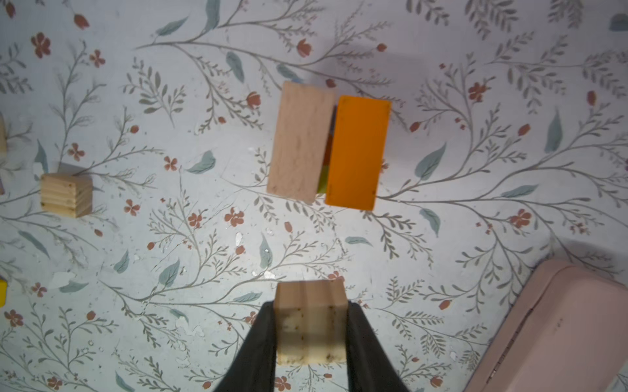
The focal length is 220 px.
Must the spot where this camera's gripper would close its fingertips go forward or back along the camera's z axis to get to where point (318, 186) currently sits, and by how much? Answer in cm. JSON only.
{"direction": "forward", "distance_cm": 3.4}

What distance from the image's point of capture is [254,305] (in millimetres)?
209

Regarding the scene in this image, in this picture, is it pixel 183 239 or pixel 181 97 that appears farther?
pixel 183 239

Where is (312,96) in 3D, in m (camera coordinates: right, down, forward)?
(0.000, -0.047, 0.117)

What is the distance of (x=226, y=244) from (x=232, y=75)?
13.4 cm

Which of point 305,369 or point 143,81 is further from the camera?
point 305,369

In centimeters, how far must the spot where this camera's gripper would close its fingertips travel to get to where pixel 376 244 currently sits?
11.5

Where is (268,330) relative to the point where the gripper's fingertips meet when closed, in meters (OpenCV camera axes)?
(-0.014, -0.005, -0.019)

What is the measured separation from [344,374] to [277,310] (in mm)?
192

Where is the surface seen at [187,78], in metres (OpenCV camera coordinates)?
(-0.100, -0.084, 0.175)

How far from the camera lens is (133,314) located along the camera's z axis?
21.6 cm

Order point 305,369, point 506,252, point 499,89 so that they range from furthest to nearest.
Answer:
point 305,369, point 506,252, point 499,89

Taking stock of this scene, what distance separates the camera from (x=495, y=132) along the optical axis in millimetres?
173

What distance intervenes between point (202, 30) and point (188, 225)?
150 millimetres

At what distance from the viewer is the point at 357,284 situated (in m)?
0.201

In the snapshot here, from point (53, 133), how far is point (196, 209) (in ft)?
0.438

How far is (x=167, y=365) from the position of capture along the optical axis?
8.85 inches

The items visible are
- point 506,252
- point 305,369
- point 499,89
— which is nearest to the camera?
point 499,89

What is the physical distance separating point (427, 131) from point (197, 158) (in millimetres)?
191

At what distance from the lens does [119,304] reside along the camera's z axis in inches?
8.44

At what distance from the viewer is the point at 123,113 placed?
0.596 feet

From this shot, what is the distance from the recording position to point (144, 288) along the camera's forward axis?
210mm

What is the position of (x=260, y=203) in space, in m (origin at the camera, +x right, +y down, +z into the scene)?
(-0.045, 0.010, 0.191)

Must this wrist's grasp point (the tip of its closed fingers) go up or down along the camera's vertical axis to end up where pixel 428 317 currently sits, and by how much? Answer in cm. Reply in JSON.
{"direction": "down", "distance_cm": 6.0}

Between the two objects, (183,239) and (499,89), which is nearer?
(499,89)

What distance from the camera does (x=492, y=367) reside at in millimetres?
196

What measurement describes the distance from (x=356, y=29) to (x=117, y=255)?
27.7 cm
